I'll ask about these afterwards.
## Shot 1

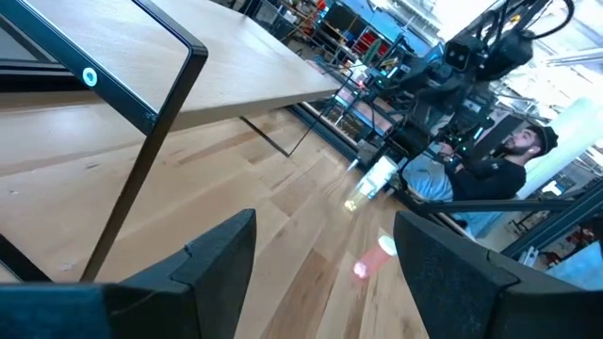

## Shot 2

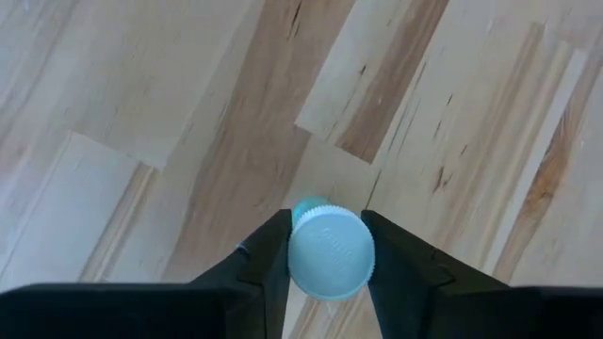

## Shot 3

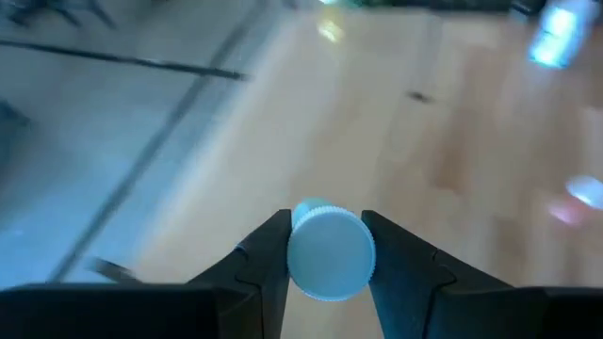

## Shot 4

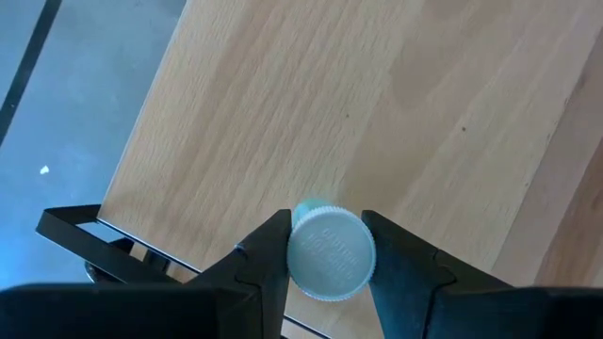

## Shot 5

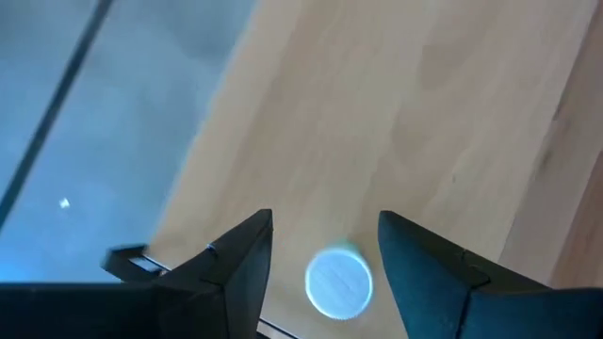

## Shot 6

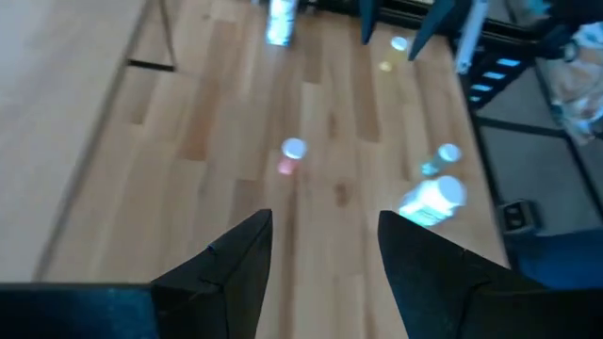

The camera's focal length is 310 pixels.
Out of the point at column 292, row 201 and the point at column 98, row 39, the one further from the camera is the point at column 292, row 201.
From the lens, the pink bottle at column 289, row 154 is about 0.385 m away.
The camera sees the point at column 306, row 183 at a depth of 0.438 m.
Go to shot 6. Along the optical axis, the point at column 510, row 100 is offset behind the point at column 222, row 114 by 1.296 m.
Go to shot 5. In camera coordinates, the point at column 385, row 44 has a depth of 0.189 m.
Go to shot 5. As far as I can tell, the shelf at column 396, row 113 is 0.183 m from the camera.
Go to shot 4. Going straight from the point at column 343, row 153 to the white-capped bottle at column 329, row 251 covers 0.072 m.
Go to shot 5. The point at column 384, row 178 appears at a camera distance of 0.180 m.
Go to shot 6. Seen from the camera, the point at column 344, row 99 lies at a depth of 0.520 m.
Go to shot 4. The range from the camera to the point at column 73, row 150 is 1.325 m.
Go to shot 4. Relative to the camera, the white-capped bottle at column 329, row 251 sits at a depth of 0.087 m.
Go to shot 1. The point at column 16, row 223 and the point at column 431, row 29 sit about 3.138 m from each other.
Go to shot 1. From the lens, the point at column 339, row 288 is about 0.354 m away.
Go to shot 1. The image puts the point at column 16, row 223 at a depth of 0.207 m.
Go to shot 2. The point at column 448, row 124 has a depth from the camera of 0.168 m.
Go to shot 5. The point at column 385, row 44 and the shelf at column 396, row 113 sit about 0.045 m from each other.
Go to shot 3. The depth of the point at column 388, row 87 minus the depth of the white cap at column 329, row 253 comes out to 0.374 m.
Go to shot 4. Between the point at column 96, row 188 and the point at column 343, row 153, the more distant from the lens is the point at column 96, row 188.
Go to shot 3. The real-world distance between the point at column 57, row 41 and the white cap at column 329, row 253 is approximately 3.883 m.
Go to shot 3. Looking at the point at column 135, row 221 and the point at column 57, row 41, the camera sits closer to the point at column 135, row 221.
